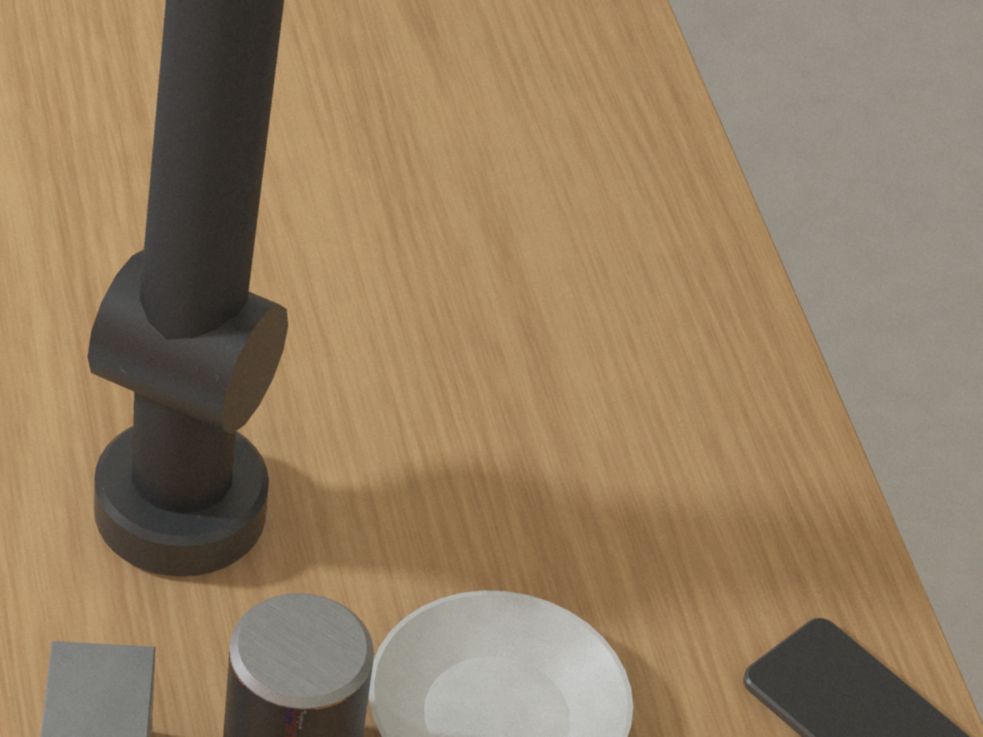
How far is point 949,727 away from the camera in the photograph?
5.138 feet

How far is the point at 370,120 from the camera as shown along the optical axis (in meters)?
1.875

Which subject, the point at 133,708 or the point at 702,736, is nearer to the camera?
the point at 133,708

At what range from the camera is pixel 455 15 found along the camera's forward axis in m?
1.961

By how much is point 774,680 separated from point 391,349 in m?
0.330

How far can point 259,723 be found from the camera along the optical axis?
1.422 metres

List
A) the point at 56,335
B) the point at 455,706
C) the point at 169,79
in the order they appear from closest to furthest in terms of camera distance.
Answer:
1. the point at 169,79
2. the point at 455,706
3. the point at 56,335

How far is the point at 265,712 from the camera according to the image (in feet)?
4.636

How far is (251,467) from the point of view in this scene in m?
1.604

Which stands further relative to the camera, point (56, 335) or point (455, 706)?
point (56, 335)

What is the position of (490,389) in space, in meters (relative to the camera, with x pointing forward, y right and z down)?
(1.717, -0.001, 0.013)

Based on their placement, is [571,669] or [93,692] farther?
[571,669]

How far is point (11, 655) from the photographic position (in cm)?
153.7

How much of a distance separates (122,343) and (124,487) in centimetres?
12.7

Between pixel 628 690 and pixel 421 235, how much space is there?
1.288 feet

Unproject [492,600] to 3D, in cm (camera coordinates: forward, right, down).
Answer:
(157.5, 0.1, 13.1)

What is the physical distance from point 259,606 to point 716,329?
450mm

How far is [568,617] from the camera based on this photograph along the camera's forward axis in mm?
1571

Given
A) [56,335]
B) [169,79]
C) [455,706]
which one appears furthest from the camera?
[56,335]

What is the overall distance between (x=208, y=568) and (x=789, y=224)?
5.742 ft

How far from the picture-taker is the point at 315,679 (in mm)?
1413

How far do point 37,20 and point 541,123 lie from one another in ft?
1.156

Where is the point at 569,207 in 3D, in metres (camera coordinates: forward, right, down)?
(1.838, 0.052, -0.106)
